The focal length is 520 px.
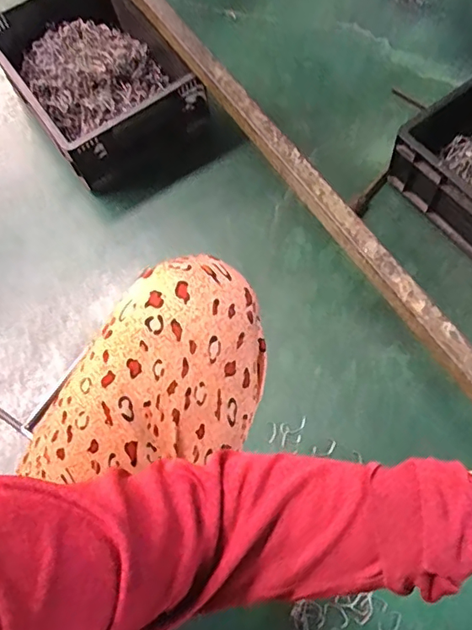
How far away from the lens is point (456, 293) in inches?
30.58

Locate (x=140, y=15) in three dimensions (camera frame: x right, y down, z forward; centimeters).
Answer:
(-17.3, -54.3, 94.0)

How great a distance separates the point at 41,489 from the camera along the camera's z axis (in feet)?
0.75

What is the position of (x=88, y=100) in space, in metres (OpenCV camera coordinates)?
(-0.246, -0.359, 0.870)

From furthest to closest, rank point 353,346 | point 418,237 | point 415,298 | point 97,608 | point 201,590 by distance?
point 418,237
point 353,346
point 415,298
point 201,590
point 97,608

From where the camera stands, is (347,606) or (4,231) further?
(4,231)

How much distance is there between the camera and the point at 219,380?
13.79 inches

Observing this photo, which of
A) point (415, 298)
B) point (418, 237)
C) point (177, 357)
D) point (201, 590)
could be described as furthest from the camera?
point (418, 237)

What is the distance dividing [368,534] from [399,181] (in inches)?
26.88

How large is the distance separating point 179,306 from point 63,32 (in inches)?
32.01

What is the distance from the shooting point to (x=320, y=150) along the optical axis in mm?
893

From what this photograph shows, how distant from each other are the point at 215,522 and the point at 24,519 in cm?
10.9

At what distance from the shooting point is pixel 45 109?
0.85m

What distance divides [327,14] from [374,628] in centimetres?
106.3

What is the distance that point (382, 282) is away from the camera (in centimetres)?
60.8

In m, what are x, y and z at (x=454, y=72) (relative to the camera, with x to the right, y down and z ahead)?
(0.404, -0.449, 0.951)

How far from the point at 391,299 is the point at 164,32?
1.864 feet

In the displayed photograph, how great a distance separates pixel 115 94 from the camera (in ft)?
2.86

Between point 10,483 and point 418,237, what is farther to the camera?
point 418,237

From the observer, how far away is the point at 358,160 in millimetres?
888

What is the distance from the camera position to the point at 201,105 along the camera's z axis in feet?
2.83
